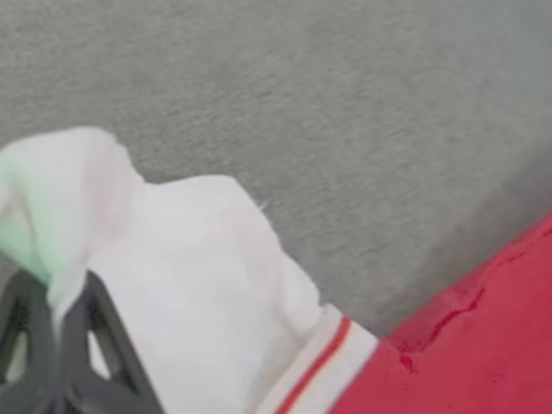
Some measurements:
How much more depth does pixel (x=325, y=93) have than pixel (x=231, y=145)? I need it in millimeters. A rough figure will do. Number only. 38
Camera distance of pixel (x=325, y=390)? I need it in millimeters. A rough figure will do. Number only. 204
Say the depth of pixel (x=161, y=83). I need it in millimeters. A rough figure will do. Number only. 229
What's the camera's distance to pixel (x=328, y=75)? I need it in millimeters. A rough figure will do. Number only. 278
